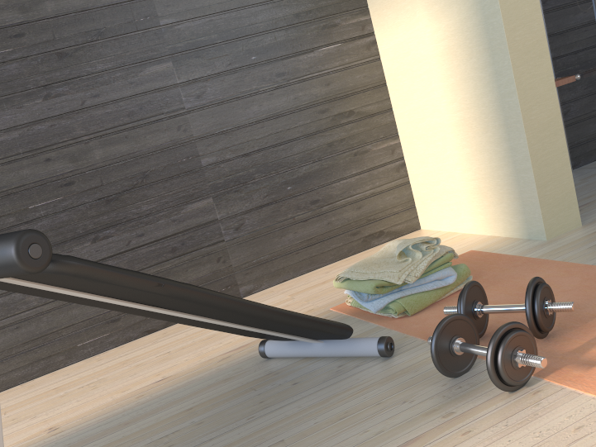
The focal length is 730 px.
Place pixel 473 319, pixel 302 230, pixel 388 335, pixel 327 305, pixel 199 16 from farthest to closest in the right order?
pixel 302 230
pixel 199 16
pixel 327 305
pixel 388 335
pixel 473 319

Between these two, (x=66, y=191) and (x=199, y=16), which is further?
(x=199, y=16)

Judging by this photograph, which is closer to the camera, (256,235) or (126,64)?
(126,64)

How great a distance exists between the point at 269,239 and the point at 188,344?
0.74m

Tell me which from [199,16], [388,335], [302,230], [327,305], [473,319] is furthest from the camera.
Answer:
[302,230]

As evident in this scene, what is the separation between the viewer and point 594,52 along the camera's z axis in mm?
3824

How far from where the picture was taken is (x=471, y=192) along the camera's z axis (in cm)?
336

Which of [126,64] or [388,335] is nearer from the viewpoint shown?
[388,335]

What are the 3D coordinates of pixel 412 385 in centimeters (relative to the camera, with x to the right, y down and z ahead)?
(31, 45, 202)

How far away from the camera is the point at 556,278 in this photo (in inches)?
100

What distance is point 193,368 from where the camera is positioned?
8.63 feet

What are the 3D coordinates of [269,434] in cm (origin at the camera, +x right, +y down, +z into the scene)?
(-8, 57, 195)

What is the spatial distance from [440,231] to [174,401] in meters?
1.78

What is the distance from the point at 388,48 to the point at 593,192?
1215 mm

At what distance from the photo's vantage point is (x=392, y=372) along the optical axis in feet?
7.01

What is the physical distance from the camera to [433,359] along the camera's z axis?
194 cm

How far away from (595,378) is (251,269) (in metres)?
1.89

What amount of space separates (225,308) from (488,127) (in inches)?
69.7

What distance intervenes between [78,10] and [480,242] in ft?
6.48

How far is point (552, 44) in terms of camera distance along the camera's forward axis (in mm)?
4048

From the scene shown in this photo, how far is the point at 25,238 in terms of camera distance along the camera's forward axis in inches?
50.6

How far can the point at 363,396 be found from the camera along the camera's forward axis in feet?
6.66

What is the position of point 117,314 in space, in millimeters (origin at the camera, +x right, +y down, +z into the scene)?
(-785, 396, 3159)
